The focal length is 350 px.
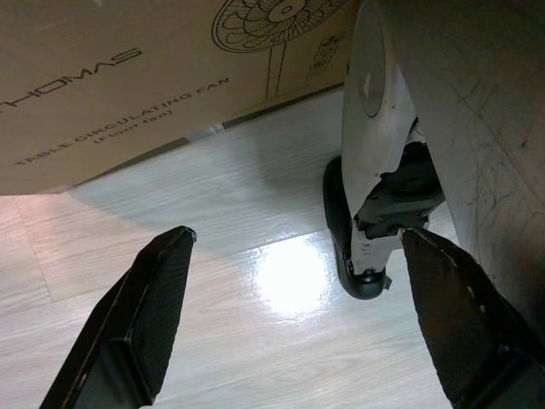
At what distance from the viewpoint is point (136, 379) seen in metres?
0.072

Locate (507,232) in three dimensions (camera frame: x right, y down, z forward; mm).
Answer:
(52, 7, 77)

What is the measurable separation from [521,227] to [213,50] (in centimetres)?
17.7

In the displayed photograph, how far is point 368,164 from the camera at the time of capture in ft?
0.697

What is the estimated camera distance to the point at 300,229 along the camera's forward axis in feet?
1.649

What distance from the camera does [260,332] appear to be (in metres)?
0.509

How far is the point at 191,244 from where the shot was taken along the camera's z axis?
4.20 inches

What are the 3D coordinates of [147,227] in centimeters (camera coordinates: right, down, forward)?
(-17.8, 3.5, 47.9)

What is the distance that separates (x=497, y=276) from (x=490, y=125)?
0.036m

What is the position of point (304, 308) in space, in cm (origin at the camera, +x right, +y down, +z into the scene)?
(4.3, 15.7, 51.3)

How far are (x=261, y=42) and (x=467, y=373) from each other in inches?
7.81

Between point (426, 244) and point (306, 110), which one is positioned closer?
point (426, 244)

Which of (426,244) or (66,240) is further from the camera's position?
(66,240)

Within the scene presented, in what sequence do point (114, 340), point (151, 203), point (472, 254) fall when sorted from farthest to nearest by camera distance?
point (151, 203) → point (472, 254) → point (114, 340)

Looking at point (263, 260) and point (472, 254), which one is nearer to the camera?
point (472, 254)

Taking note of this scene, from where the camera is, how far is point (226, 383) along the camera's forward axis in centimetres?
50.9

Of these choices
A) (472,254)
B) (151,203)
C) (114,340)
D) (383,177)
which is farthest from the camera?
(151,203)

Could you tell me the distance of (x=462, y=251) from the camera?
0.280 feet

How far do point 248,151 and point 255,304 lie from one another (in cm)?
22.2

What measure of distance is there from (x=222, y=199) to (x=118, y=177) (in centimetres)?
14.5

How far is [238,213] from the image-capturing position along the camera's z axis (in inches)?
19.16

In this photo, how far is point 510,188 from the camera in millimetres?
73

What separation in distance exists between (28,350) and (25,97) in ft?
1.571
